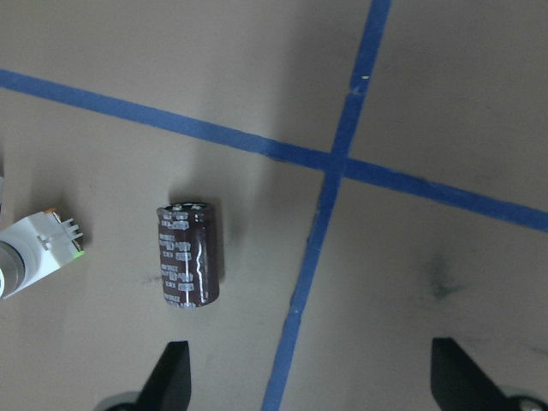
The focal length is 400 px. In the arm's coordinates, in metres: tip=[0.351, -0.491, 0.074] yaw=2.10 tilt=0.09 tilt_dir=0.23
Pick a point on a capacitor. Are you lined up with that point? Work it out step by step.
Capacitor: pixel (187, 224)
Going straight down, the gripper lands at: (300, 281)
Offset right in the picture ≈ -0.059 m
Offset up in the picture ≈ 0.040 m
Picture right, in the arm's axes = (cos(yaw), sin(yaw)) = (cos(2.10), sin(2.10)) = (-0.505, 0.863)
Picture up, in the arm's axes = (-sin(yaw), cos(yaw)) = (-0.863, -0.505)
Move = offset right * picture right + offset up * picture up = -0.059 * (-0.505, 0.863) + 0.040 * (-0.863, -0.505) = (-0.005, -0.071) m
New position = tip + move = (0.351, -0.491) + (-0.005, -0.071) = (0.346, -0.562) m
Distance to move = sqrt((-0.005)^2 + (-0.071)^2) = 0.071 m
Lined up (within 0.02 m)? 0.071 >= 0.02, so no
